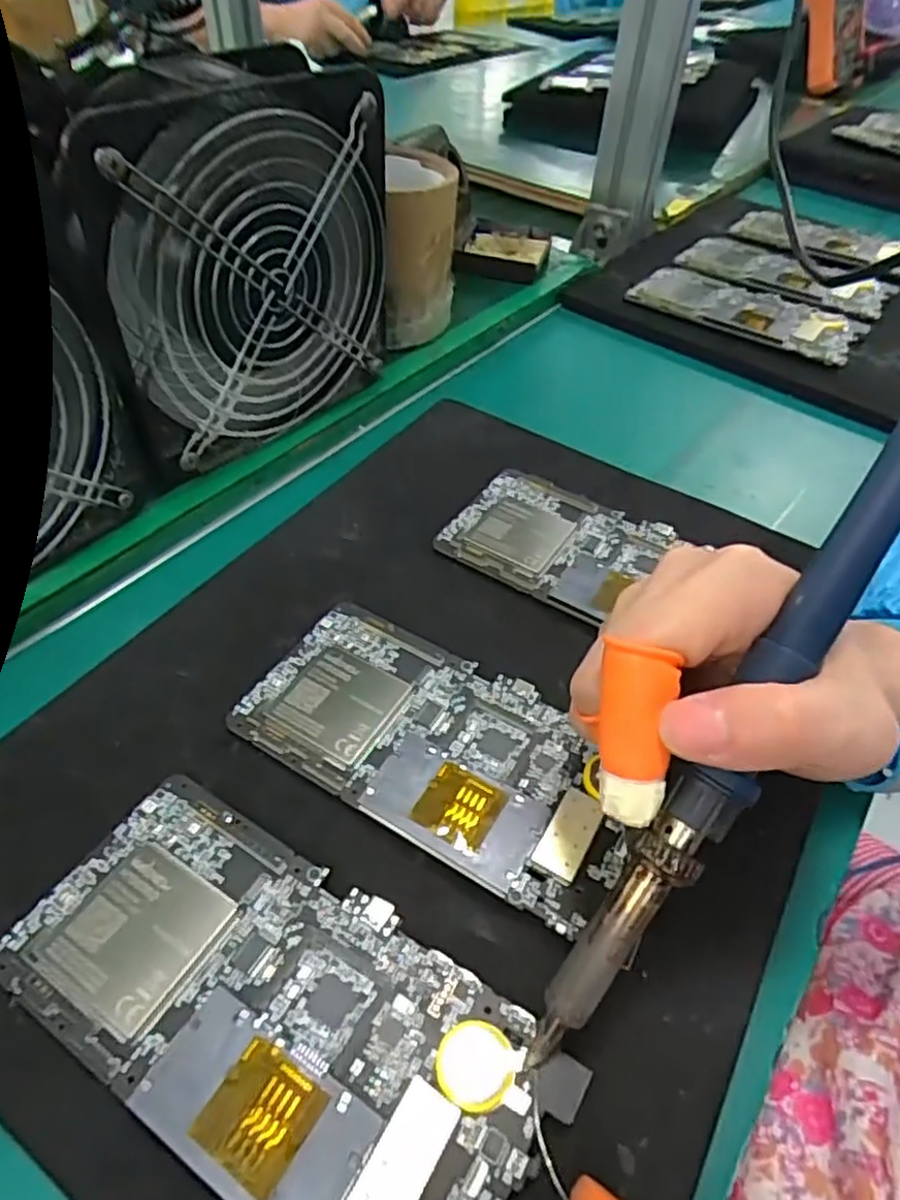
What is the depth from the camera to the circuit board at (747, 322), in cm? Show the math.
Opposite edges: (641, 280), (853, 346)
Actual size parallel to the image plane ≈ 15.8 cm
Size in the image = √((853 − 641)² + (346 − 280)²) = 222 px
Focal length ≈ 690 px
Distance = focal length × actual size / size in the image = 690 × 15.8 / 222 = 49.1 cm
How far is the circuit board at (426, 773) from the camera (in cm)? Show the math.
Opposite edges: (280, 660), (619, 872)
Actual size parallel to the image plane ≈ 14.4 cm
Size in the image = √((619 − 280)² + (872 − 660)²) = 400 px
Distance = focal length × actual size / size in the image = 690 × 14.4 / 400 = 24.8 cm
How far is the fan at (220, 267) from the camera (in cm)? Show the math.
Opposite edges: (180, 51), (180, 482)
Actual size parallel to the image plane ≈ 20.2 cm
Size in the image = 482 − 51 = 431 px
Distance = focal length × actual size / size in the image = 690 × 20.2 / 431 = 32.3 cm
